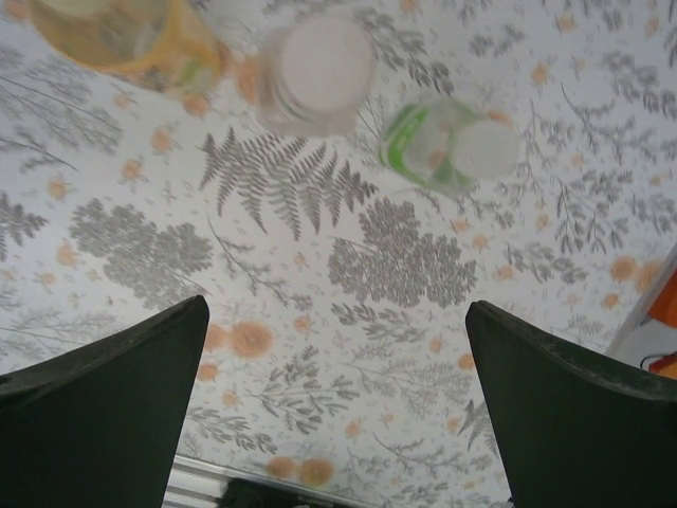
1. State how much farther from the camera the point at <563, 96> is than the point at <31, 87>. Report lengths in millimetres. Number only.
68
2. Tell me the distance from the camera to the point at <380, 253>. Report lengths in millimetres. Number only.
405
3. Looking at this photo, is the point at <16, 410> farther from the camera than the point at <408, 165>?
No
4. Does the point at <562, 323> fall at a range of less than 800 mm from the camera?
Yes
